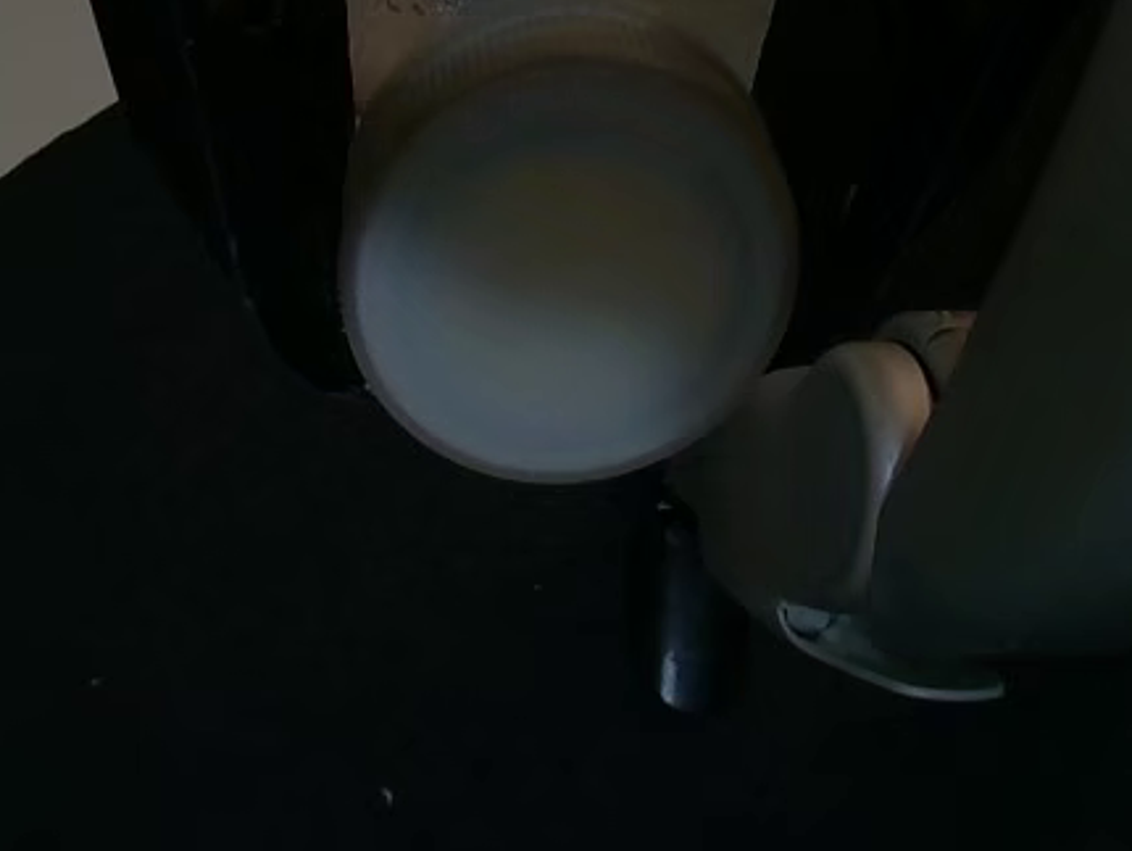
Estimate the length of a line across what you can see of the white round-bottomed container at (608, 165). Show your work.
True size ≈ 3.1 cm
Endpoints: (348, 165), (780, 165)
Apparent size = 780 - 348 = 432 px
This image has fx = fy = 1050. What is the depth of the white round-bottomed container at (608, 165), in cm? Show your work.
Distance from the camera = focal length · true size / apparent size = 1050 · 3.1 / 432 = 7.5 cm
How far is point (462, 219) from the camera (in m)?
0.076
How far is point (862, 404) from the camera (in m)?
0.254
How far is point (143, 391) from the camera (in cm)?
61.4
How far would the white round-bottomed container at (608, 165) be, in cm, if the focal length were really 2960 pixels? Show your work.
Distance from the camera = focal length · true size / apparent size = 2960 · 3.1 / 432 = 21.2 cm
